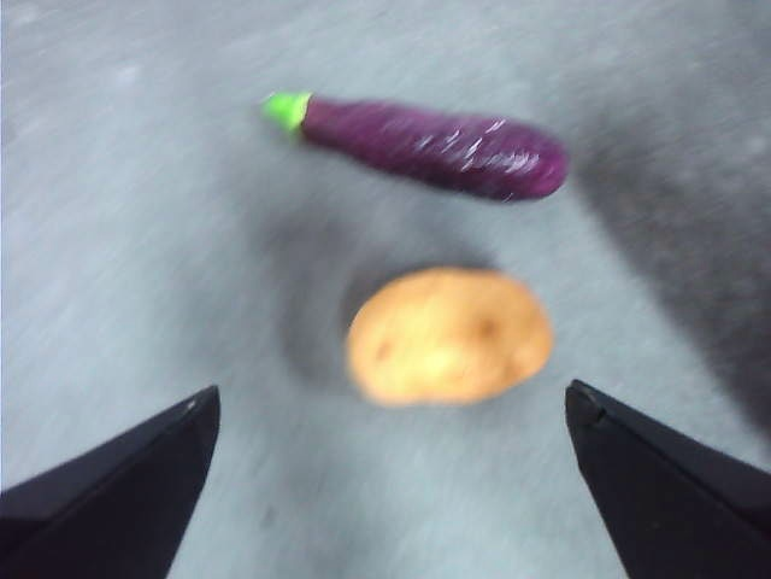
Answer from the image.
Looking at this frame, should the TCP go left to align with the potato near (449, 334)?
No.
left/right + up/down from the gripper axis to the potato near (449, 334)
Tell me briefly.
Shift 0.024m to the right and 0.029m down.
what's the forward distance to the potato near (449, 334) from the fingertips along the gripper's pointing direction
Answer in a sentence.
Along the gripper's pointing direction, the potato near (449, 334) lies ahead of the fingertips by 0.101m.
